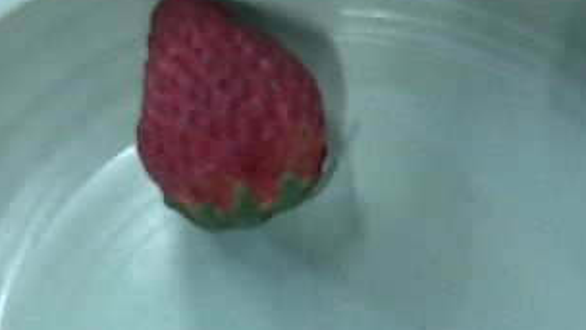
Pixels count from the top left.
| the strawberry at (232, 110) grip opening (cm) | 2.9 |
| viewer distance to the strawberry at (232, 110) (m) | 0.139 |
